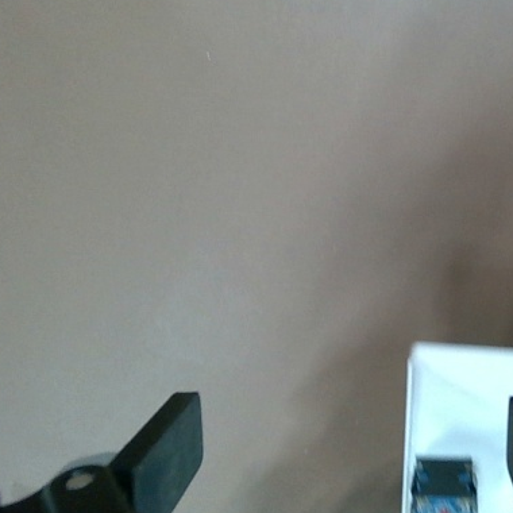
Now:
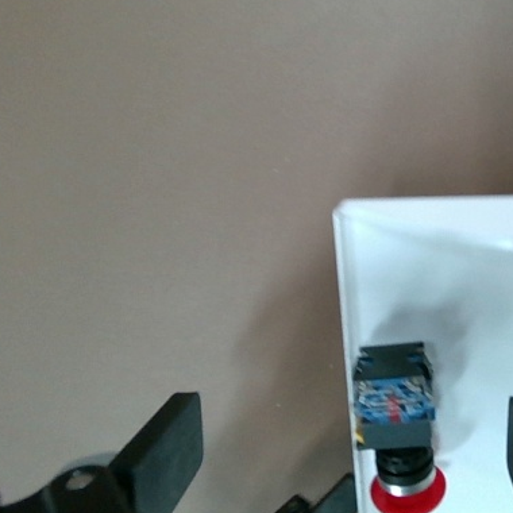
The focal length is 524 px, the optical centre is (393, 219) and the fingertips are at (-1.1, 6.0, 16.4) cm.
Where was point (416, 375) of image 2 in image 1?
[465, 496]
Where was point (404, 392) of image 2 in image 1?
[454, 508]
